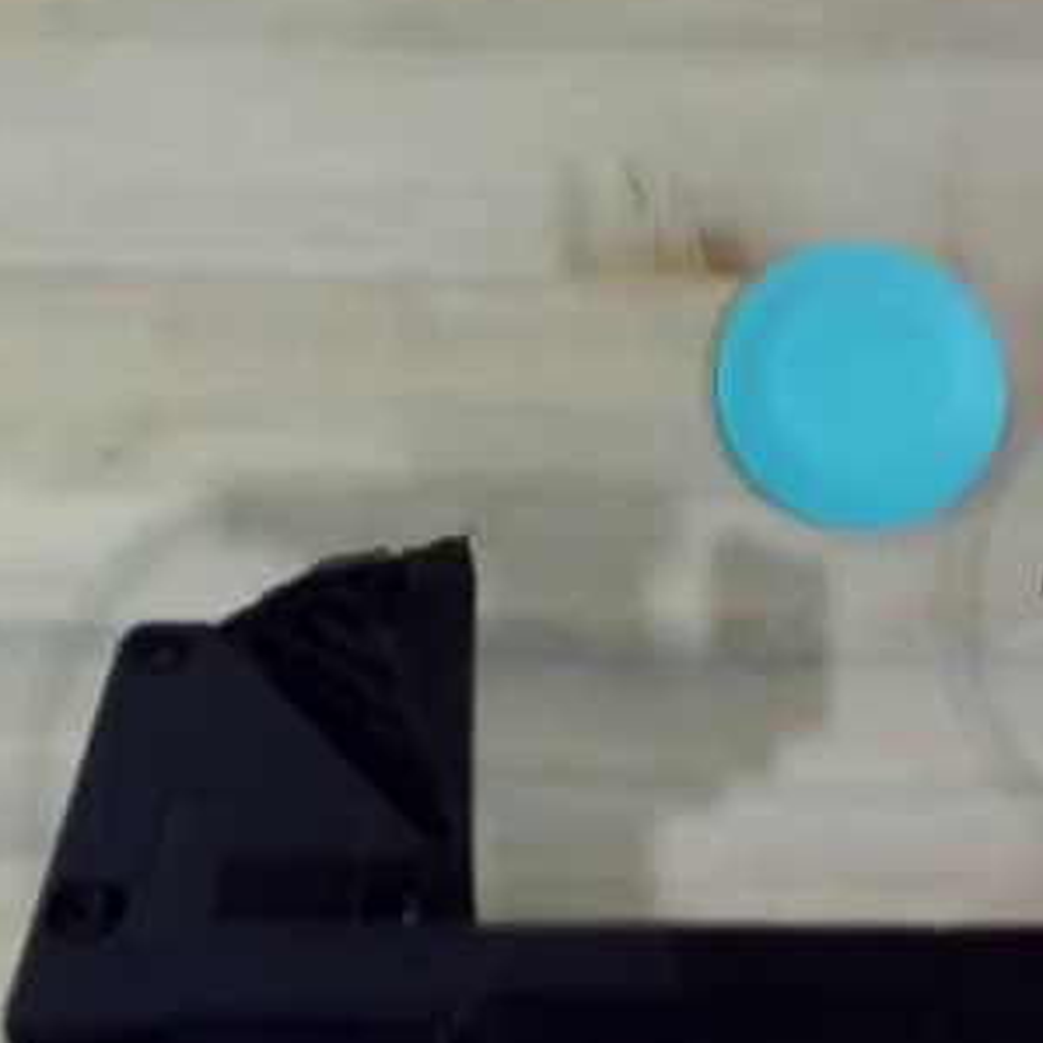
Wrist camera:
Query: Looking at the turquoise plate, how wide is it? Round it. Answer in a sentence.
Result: A gripper closing on the turquoise plate needs an opening of about 0.12 meters.
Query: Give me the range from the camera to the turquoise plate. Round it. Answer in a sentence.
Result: The camera is separated from the turquoise plate by 0.50 meters.
